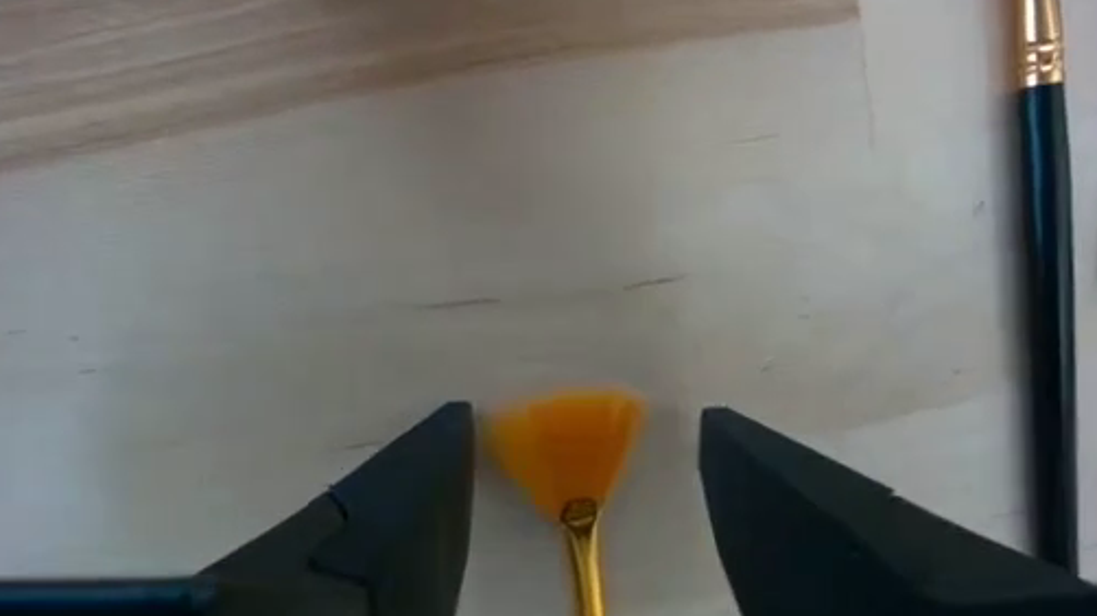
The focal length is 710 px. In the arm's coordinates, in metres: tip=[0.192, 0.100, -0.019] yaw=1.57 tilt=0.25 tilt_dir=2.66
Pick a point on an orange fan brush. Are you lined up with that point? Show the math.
Orange fan brush: pixel (569, 455)
Spot straight below the gripper: (589, 433)
Error right in the image: about -0.007 m
Error up in the image: about 0.002 m
Image right, in the arm's axes = (cos(yaw), sin(yaw)) = (cos(1.57), sin(1.57)) = (0.001, 1.000)
Image up, in the arm's axes = (-sin(yaw), cos(yaw)) = (-1.000, 0.001)
Move = error right * image right + error up * image up = -0.007 * (0.001, 1.000) + 0.002 * (-1.000, 0.001) = (-0.002, -0.007) m
Goal = tip + move = (0.192, 0.100) + (-0.002, -0.007) = (0.190, 0.093) m
Length of the move = sqrt((-0.002)^2 + (-0.007)^2) = 0.007 m
Lined up (within 0.02 m)? 0.007 < 0.02, so yes
